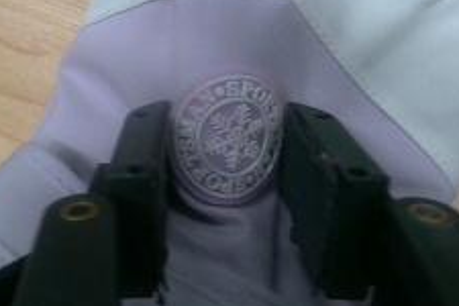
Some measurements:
Work out how far the round snowflake badge near 229,113 is from the camera's viewpoint. Answer in a sentence.
The camera is separated from the round snowflake badge near 229,113 by 92 millimeters.
What's the minimum gripper opening that fits around the round snowflake badge near 229,113? Answer in a sentence.
The round snowflake badge near 229,113 measures 22 millimeters across.
